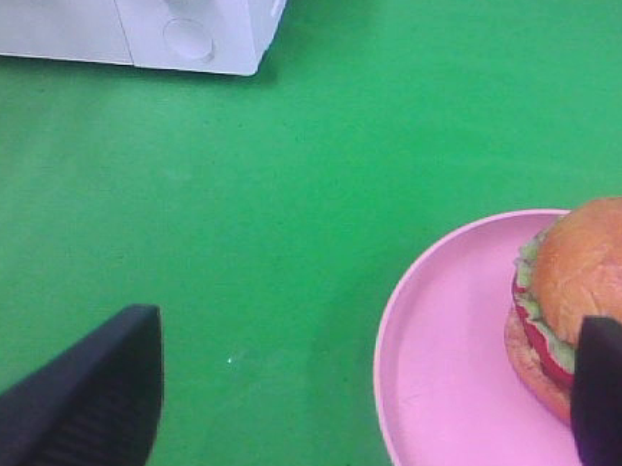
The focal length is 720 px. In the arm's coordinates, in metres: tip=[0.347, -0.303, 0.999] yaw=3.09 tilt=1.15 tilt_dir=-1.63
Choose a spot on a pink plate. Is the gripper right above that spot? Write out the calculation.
Pink plate: at (447, 416)
Spot straight below the gripper: below the image
Offset right in the image ≈ 0.044 m
Offset up in the image ≈ 0.114 m
Image right, in the arm's axes = (cos(yaw), sin(yaw)) = (cos(3.09), sin(3.09)) = (-0.999, 0.052)
Image up, in the arm's axes = (-sin(yaw), cos(yaw)) = (-0.052, -0.999)
Move = offset right × image right + offset up × image up = 0.044 × (-0.999, 0.052) + 0.114 × (-0.052, -0.999) = (-0.050, -0.112) m
Target = tip + move = (0.347, -0.303) + (-0.050, -0.112) = (0.297, -0.415) m
Distance to move = √((-0.050)² + (-0.112)²) = 0.123 m
Lined up (within 0.02 m)? 0.123 ≥ 0.02, so no
